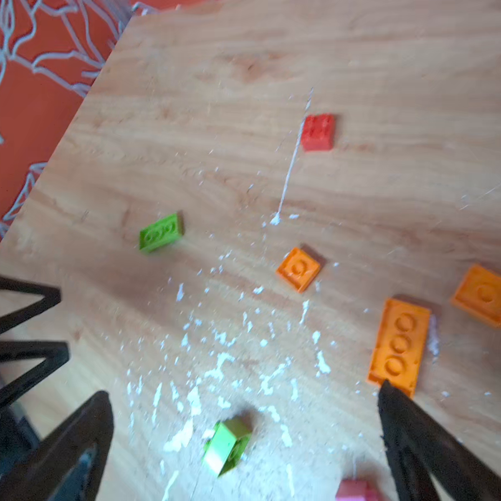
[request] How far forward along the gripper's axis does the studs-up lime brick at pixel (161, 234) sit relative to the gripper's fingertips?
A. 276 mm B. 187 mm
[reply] A.
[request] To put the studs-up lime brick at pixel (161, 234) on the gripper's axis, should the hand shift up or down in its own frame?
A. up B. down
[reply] B.
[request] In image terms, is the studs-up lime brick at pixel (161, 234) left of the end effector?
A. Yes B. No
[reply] A.
